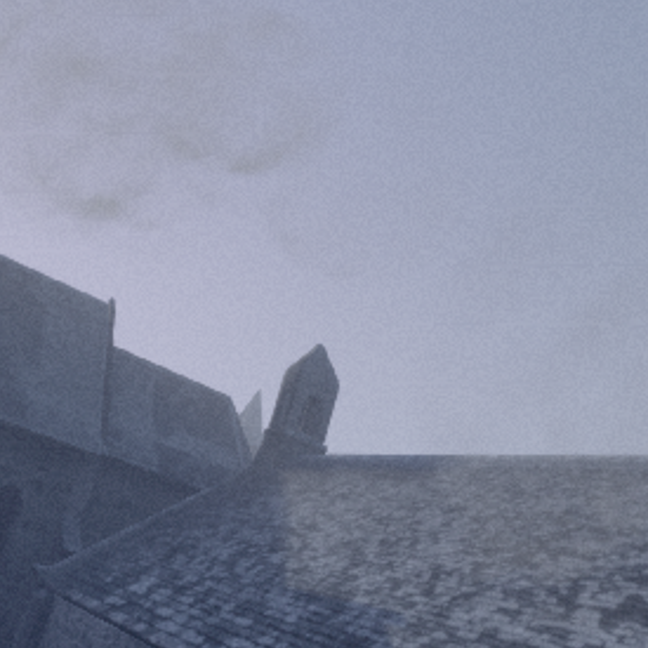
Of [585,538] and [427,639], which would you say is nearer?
[427,639]

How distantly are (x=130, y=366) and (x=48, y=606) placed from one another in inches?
436

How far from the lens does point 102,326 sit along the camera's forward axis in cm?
2856

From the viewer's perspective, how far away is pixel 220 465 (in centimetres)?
2802

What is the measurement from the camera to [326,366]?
26.8 meters

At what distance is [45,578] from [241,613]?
938 cm

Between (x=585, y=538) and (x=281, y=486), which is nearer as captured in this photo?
(x=585, y=538)

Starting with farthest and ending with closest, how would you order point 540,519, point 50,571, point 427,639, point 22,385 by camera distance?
point 22,385 > point 50,571 > point 540,519 > point 427,639

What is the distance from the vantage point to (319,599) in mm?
13751

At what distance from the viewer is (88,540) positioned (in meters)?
23.8

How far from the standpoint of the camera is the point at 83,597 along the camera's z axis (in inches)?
720

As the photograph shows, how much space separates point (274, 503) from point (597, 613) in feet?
37.9

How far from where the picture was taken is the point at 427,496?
57.6 ft

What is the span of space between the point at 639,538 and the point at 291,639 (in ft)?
20.0

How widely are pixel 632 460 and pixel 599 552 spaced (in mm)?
3801

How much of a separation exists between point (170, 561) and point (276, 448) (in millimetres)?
6856

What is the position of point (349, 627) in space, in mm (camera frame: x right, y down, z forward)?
(429, 5265, 12290)

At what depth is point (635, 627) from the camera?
9957 mm

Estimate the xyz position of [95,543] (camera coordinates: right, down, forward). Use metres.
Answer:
(-7.71, 7.49, 23.96)

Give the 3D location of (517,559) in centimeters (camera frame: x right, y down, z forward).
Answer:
(334, 421, 1295)

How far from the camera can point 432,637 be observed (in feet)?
36.7

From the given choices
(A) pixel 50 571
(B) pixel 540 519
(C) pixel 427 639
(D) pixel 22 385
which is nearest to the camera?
(C) pixel 427 639
